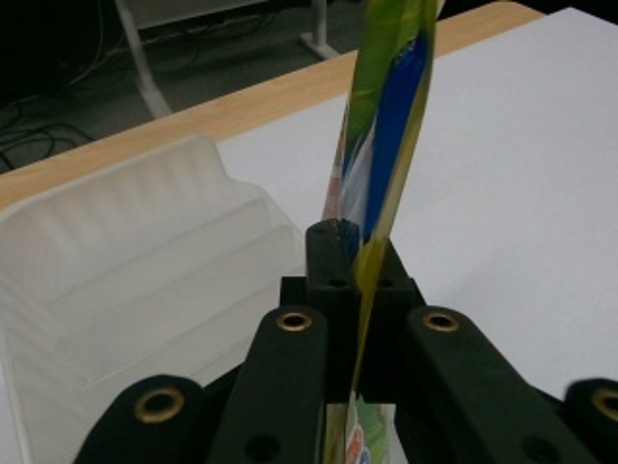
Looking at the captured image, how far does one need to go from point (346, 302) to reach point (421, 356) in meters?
0.019

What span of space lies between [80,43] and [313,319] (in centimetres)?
197.3

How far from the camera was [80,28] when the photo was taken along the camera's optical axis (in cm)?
160.6

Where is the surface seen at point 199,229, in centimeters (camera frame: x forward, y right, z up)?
(23.0, -6.0, 0.2)

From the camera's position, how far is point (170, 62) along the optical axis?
68.60 inches

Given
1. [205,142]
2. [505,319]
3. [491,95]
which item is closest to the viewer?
[205,142]

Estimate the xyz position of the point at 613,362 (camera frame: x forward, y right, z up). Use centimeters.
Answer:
(24.2, 17.5, -7.5)

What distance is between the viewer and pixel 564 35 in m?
0.488

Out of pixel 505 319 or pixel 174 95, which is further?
pixel 174 95

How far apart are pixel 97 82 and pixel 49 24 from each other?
0.255m

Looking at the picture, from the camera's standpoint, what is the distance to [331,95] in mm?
449

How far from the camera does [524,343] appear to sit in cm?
25.0

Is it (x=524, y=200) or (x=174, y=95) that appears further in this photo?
(x=174, y=95)

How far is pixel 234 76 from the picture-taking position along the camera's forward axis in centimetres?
167.2

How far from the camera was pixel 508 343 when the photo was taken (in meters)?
0.250

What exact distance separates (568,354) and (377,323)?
221 millimetres

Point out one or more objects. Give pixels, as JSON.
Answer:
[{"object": "pouch", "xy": [385, 126]}]

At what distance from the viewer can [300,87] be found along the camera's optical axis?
46.3 centimetres
